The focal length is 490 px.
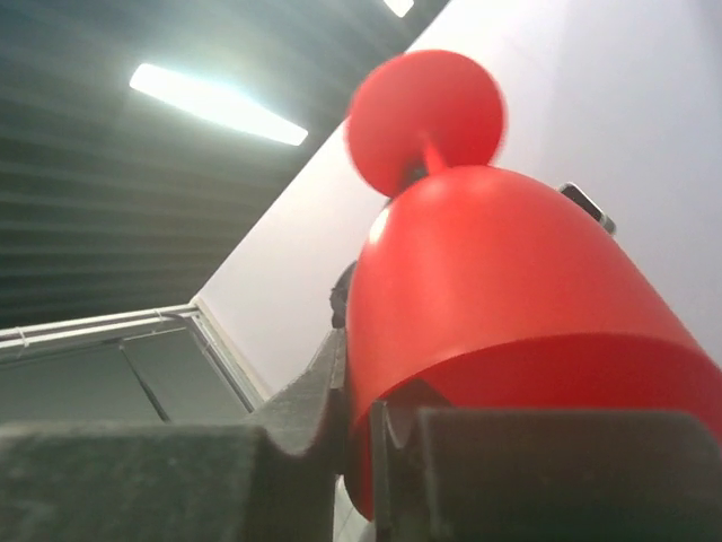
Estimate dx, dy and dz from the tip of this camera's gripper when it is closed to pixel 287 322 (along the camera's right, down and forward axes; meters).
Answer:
(-0.141, 0.078, 0.787)

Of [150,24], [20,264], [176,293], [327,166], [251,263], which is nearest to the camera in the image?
[327,166]

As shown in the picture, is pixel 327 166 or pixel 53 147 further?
pixel 53 147

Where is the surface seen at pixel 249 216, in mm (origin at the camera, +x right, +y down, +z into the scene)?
(-976, -480, 4320)

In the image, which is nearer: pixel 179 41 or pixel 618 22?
pixel 618 22

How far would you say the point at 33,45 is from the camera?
228.2 cm

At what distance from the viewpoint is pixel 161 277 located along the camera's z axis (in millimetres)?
4233

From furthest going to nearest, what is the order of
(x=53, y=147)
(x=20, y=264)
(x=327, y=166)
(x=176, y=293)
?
(x=176, y=293), (x=20, y=264), (x=53, y=147), (x=327, y=166)

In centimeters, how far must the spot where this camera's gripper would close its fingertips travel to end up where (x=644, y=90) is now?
69.1

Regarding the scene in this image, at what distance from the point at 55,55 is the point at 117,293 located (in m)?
2.123

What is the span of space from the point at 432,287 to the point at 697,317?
2.246 ft

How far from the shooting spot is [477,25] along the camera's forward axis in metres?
0.759

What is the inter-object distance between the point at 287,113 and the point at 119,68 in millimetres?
1208

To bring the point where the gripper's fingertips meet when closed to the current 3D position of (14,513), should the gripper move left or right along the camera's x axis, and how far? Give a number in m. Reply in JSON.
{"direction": "left", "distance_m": 0.021}

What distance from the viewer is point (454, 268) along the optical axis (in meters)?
0.110

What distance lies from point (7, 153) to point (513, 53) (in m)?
2.845

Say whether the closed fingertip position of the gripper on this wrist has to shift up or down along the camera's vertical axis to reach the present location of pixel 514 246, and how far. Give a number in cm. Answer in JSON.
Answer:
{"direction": "up", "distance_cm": 2.6}

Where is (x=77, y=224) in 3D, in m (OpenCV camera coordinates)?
(-1.882, -0.310, 3.248)

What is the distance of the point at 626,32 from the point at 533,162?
0.208 metres

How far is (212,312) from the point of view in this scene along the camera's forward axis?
1.022 meters

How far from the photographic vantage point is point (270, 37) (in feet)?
9.586

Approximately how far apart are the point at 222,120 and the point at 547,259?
10.252 feet

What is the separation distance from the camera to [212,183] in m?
3.718

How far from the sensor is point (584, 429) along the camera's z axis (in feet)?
0.107

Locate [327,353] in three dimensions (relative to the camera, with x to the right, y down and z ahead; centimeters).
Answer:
(-0.8, 2.0, 11.8)

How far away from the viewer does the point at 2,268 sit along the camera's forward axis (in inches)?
124.37
